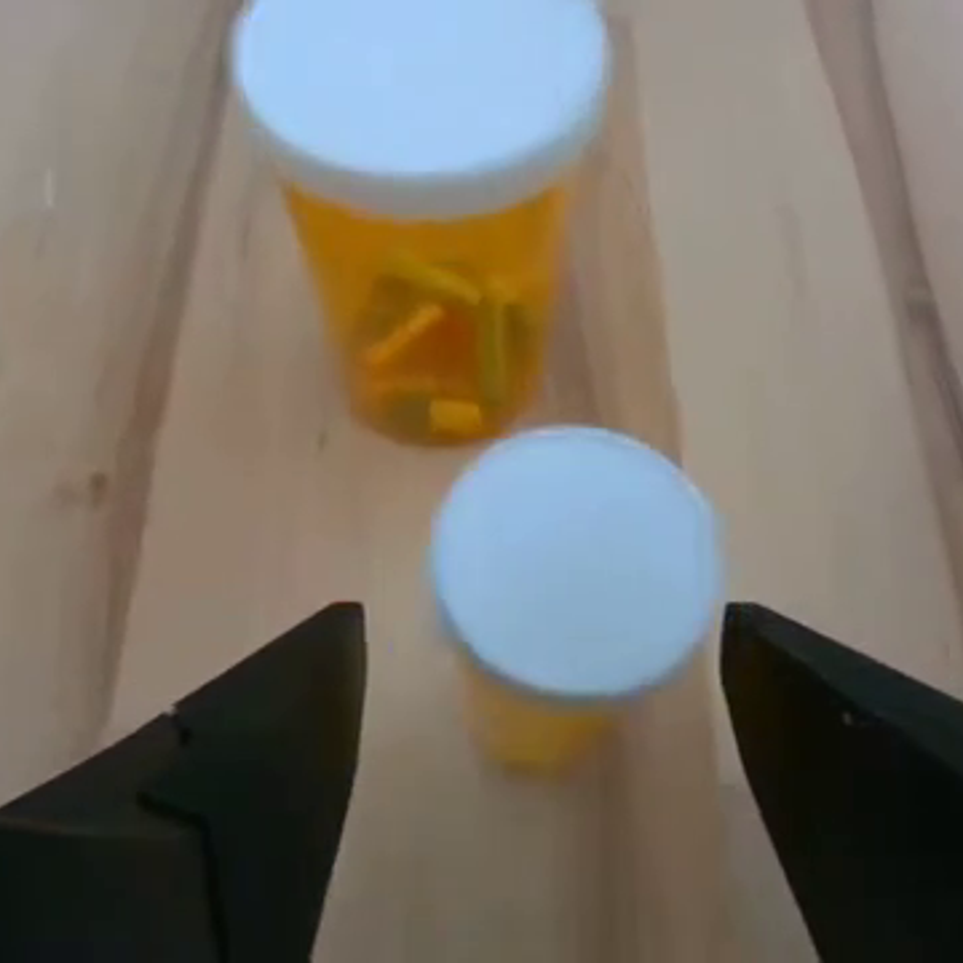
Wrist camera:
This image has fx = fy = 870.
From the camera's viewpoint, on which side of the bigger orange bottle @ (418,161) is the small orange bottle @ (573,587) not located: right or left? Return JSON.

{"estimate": "left"}

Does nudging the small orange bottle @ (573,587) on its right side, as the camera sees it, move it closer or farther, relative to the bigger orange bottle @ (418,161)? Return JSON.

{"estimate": "closer"}

